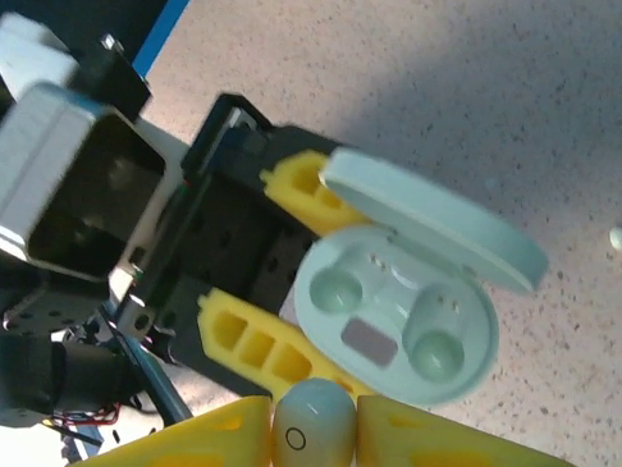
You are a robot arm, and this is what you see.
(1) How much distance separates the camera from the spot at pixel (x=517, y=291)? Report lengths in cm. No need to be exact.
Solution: 12 cm
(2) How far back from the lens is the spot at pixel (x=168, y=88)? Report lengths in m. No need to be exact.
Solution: 0.58 m
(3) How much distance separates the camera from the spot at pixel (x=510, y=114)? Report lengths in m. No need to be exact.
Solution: 0.33 m
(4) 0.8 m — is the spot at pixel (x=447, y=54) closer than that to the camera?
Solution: yes
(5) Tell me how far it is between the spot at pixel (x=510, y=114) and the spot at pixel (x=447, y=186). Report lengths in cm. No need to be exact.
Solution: 6 cm
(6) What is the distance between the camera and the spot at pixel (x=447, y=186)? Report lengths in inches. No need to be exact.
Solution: 13 in
